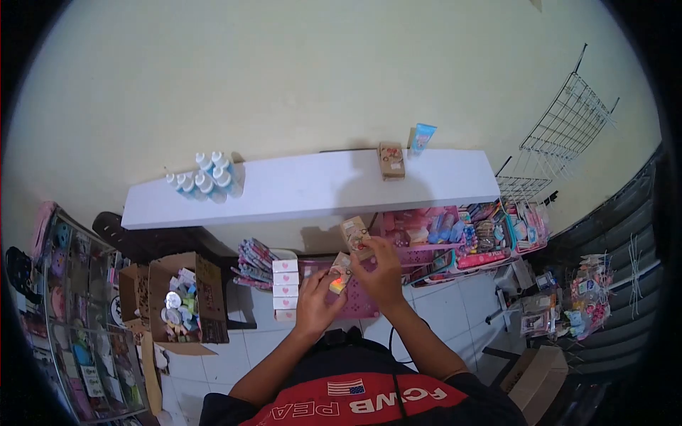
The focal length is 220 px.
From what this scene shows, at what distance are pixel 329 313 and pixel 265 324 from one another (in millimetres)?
1077

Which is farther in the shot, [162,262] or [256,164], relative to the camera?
[162,262]

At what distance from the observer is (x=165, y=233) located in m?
0.849

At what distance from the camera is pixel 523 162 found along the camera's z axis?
58.6cm

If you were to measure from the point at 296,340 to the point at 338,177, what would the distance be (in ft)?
1.201

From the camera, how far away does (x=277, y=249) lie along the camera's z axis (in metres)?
1.204

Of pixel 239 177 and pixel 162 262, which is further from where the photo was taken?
pixel 162 262

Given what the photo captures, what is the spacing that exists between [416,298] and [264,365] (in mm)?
1280

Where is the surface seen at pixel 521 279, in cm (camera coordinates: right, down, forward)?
(140.6, 54.0, 114.4)

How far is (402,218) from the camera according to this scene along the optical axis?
0.693m

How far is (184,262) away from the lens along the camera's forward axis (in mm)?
896

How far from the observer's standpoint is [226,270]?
1.375 metres

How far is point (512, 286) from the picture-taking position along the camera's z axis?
120.4 centimetres

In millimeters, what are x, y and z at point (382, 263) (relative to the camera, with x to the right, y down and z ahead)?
(87, 102, 393)

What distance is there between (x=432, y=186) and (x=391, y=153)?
0.126 m

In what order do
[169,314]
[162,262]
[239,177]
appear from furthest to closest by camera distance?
[162,262] > [169,314] > [239,177]

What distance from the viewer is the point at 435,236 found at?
0.657 metres

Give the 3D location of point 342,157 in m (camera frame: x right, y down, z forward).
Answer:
(0.015, -0.122, 0.520)

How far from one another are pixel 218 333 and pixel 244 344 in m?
0.520

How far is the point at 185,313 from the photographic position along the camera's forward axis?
0.706 m

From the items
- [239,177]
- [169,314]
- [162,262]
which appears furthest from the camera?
[162,262]

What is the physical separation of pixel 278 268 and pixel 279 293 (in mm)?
65

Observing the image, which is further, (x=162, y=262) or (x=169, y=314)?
(x=162, y=262)
